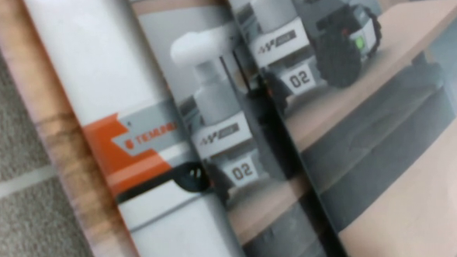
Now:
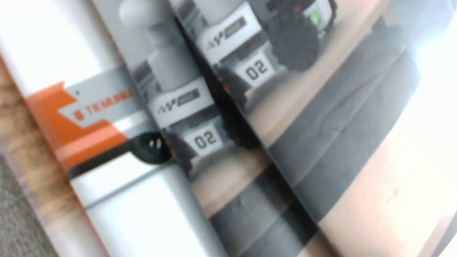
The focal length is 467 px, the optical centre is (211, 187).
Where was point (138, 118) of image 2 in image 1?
[181, 148]
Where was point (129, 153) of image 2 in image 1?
[172, 181]
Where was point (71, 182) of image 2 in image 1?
[119, 206]
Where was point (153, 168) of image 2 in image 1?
[192, 195]
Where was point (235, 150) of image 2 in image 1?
[269, 182]
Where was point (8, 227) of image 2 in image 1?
[55, 246]
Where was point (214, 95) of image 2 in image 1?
[252, 130]
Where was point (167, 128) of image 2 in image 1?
[208, 159]
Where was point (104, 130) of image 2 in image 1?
[150, 158]
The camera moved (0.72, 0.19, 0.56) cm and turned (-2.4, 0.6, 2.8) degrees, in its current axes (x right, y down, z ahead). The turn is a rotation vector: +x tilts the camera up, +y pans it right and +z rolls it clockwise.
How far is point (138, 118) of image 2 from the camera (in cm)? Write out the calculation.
Match in image 1: (181, 148)
Lens distortion: small
Corrected for the turn = (181, 148) rotated by (2.4, -0.6, -2.8) degrees = (174, 130)
Disparity in x = 174 - 138 = 36 px
Pixels from centre = 174 - 211 = -37 px
Depth = (focal length × move right - pixels from centre × move ahead) / disparity = (467 × 0.72 - (-37) × 0.56) / 36 = (336.24 - (-20.72)) / 36 = 356.96 / 36 = 9.9 cm
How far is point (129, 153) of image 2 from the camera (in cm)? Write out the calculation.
Match in image 1: (172, 181)
Lens distortion: small
Corrected for the turn = (172, 181) rotated by (2.4, -0.6, -2.8) degrees = (166, 163)
Disparity in x = 166 - 129 = 37 px
Pixels from centre = 166 - 211 = -45 px
Depth = (focal length × move right - pixels from centre × move ahead) / disparity = (467 × 0.72 - (-45) × 0.56) / 37 = (336.24 - (-25.2)) / 37 = 361.44 / 37 = 9.8 cm
